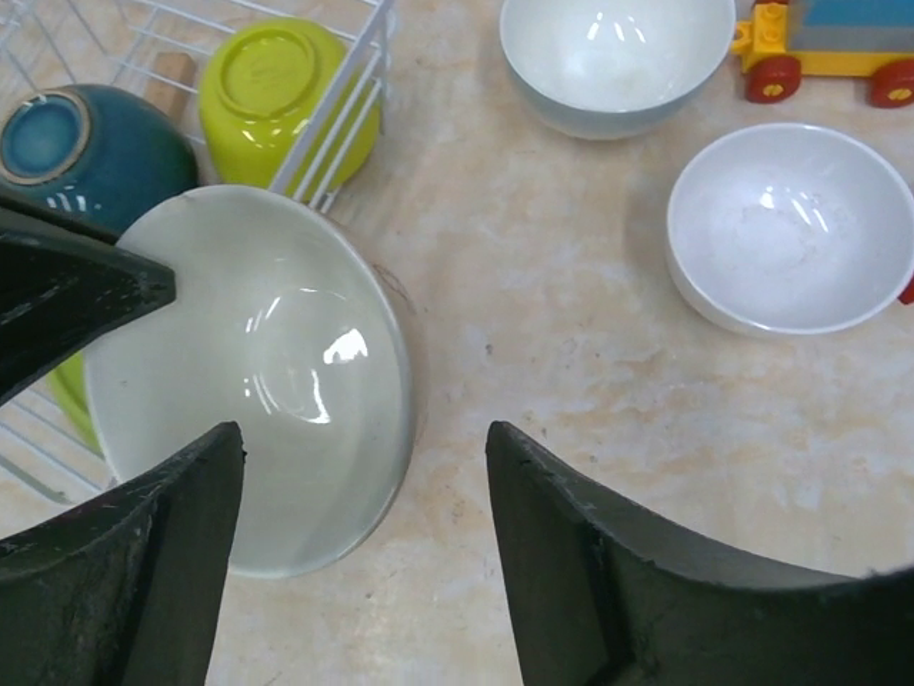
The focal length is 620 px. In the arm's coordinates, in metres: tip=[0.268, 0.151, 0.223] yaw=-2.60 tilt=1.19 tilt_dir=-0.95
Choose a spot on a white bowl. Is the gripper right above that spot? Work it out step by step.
White bowl: pixel (617, 57)
Going straight down, the gripper lands at: (381, 447)
Gap right in the picture ~ 0.120 m
Gap up in the picture ~ 0.259 m
Picture right, in the arm's axes = (cos(yaw), sin(yaw)) = (cos(-2.60), sin(-2.60)) = (-0.857, -0.516)
Picture up, in the arm's axes = (-sin(yaw), cos(yaw)) = (0.516, -0.857)
Move = gap right * picture right + gap up * picture up = 0.120 * (-0.857, -0.516) + 0.259 * (0.516, -0.857) = (0.031, -0.284) m
Goal = tip + move = (0.268, 0.151) + (0.031, -0.284) = (0.299, -0.133) m
Distance to move = sqrt(0.031**2 + (-0.284)**2) = 0.286 m
Lined up (within 0.02 m)? 0.286 >= 0.02, so no
